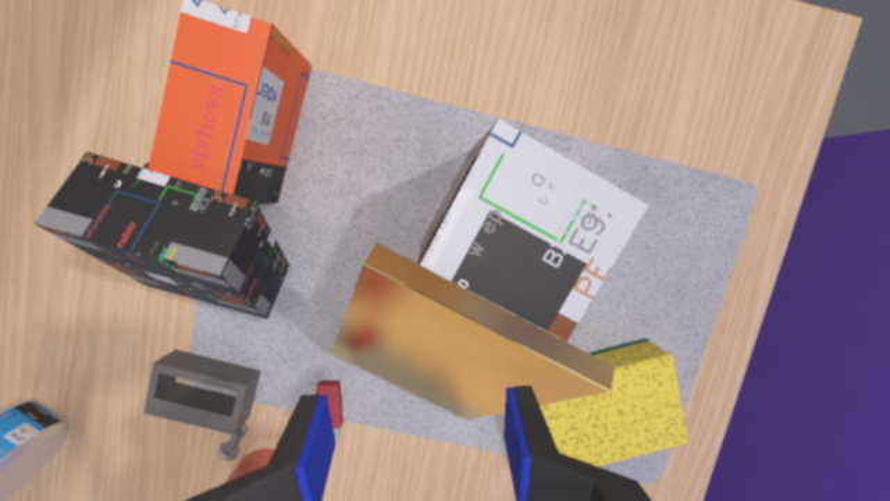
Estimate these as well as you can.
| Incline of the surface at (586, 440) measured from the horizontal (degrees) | 0 |
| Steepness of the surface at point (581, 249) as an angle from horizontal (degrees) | 0 |
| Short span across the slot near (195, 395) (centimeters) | 2 |
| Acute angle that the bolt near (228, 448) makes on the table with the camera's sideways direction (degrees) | 57 |
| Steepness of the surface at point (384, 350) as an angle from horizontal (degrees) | 52 |
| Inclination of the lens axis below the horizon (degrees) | 82 |
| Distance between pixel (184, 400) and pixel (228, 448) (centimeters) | 5 |
